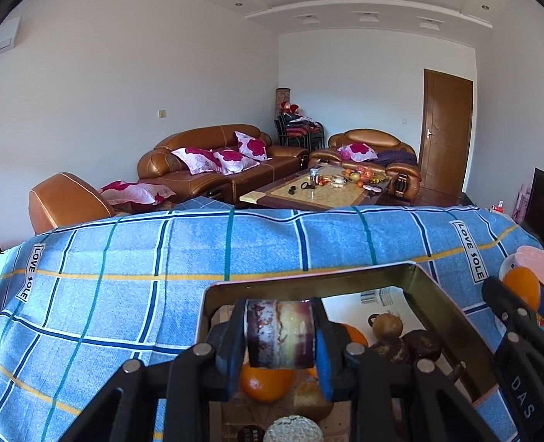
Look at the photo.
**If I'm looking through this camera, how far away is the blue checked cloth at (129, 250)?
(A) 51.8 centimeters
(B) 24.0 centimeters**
B

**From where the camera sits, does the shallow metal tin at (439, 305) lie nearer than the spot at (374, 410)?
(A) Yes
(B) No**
B

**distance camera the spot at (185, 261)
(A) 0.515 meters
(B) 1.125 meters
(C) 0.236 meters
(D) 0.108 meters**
C

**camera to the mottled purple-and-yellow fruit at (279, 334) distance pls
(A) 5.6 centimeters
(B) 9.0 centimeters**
B

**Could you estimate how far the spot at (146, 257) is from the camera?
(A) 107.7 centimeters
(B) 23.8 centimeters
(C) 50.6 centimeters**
B

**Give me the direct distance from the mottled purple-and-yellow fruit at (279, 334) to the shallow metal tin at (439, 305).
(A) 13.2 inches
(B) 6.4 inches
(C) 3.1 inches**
B

